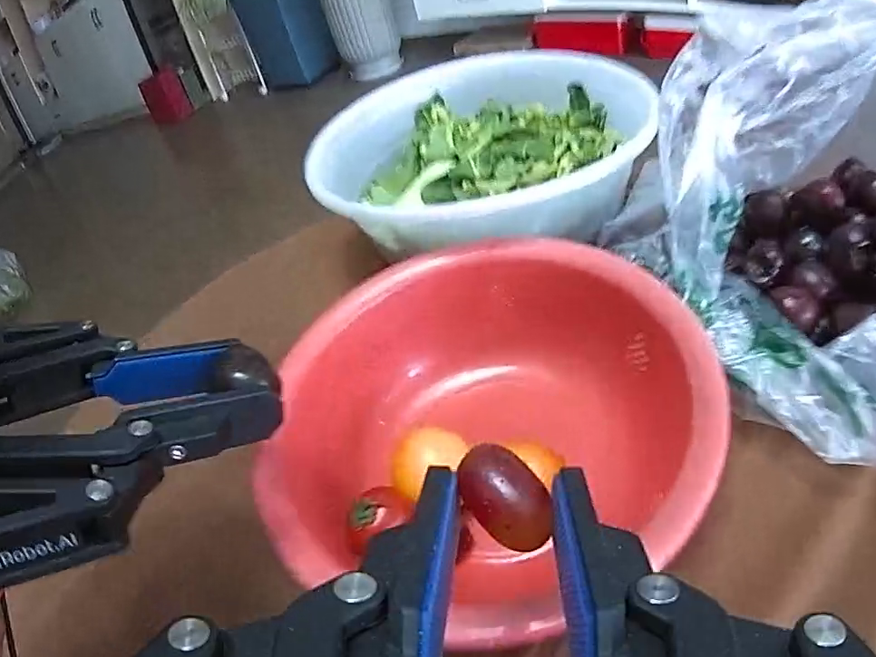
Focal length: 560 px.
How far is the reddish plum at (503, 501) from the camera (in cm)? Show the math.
Physical size ≈ 1.7 cm
Endpoints: (481, 526), (532, 470)
Size in the image = √((532 - 481)² + (526 - 470)²) = 76 px
Distance = focal length × physical size / size in the image = 560 × 1.7 / 76 = 12.5 cm
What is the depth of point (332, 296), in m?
0.373
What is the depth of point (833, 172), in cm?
27.5
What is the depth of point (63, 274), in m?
1.585
